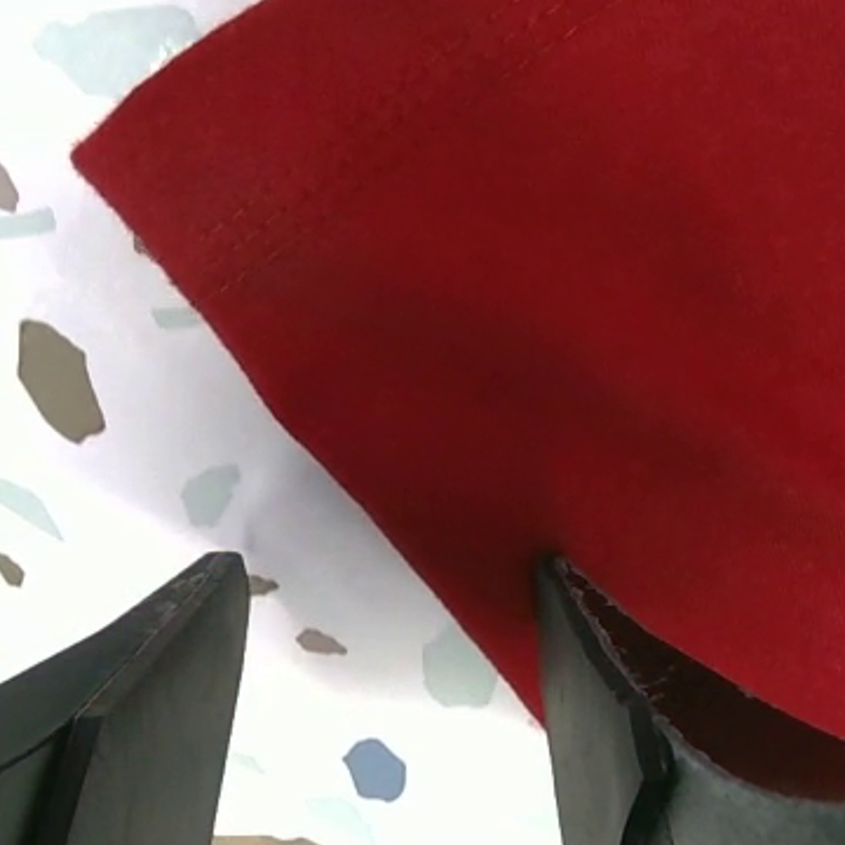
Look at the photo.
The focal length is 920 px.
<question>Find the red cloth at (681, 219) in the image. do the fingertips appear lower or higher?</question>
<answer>Lower</answer>
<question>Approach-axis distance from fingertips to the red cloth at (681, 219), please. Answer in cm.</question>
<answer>Approximately 2.6 cm</answer>
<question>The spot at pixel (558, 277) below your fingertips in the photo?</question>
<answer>No</answer>
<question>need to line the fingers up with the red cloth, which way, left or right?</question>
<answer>Right</answer>
